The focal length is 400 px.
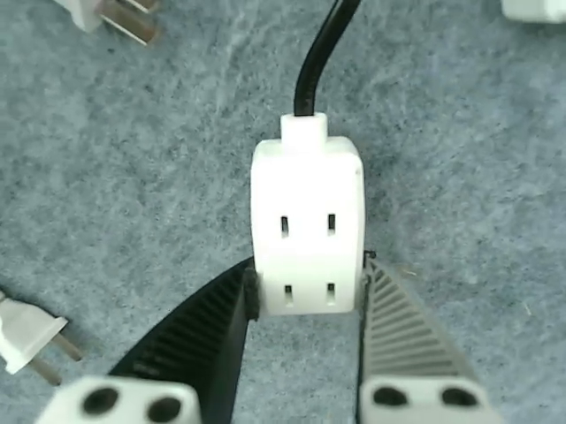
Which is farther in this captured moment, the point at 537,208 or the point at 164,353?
the point at 537,208

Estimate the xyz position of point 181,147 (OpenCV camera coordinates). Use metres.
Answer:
(-0.032, -0.021, 0.126)

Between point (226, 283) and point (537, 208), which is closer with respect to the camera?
point (226, 283)

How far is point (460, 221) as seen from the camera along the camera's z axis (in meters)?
0.138

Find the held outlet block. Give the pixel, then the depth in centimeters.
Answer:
(306, 221), 10.7 centimeters

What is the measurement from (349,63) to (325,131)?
0.024 meters

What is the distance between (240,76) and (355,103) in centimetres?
3.5

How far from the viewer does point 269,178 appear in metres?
0.104

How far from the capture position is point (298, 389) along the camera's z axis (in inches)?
7.28

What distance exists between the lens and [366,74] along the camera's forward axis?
11.5 centimetres

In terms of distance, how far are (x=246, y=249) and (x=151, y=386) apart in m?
0.072

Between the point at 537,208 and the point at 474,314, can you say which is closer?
the point at 537,208

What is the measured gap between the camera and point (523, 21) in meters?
0.107

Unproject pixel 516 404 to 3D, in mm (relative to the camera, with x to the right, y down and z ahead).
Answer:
(109, 89, 186)

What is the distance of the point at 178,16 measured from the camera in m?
0.108

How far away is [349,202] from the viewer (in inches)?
4.11

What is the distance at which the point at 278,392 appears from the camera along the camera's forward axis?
0.186m
